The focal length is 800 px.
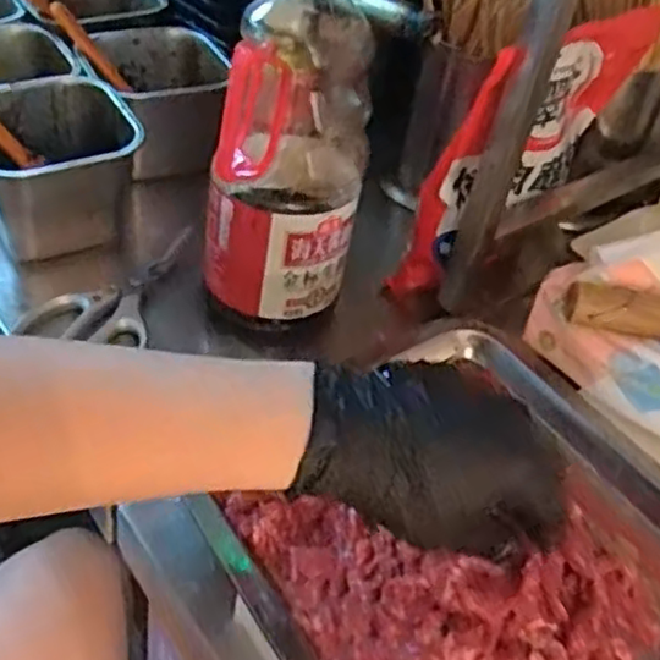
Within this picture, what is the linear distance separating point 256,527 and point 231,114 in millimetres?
256

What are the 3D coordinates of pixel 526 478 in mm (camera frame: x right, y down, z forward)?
(88, 66, 388)

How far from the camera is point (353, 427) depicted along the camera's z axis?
0.360m

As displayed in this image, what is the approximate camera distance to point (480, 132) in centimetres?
55.9

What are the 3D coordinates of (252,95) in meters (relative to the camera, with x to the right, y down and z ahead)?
(-0.050, -0.150, 0.502)

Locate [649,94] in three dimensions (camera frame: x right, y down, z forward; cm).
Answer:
(27.5, -20.5, 70.6)

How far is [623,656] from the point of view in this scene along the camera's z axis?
0.440 meters

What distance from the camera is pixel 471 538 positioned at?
15.20 inches

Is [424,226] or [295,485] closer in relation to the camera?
[295,485]

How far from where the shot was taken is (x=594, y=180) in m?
0.689

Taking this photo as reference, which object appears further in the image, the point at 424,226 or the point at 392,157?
the point at 392,157

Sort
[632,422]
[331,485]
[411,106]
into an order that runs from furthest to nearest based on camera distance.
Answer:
[411,106]
[632,422]
[331,485]

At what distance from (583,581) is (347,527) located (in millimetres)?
122

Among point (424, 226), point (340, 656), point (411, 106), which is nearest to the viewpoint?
point (340, 656)

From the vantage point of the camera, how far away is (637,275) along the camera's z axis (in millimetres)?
557

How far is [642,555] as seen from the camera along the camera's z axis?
49.6cm

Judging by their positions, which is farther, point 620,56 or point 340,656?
point 620,56

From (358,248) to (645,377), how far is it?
37.3 centimetres

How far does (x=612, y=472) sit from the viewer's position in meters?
0.532

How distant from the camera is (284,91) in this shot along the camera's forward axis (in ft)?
1.637

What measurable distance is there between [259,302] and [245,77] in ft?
0.536

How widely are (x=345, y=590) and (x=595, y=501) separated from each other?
0.172 m

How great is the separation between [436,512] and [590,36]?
358 millimetres
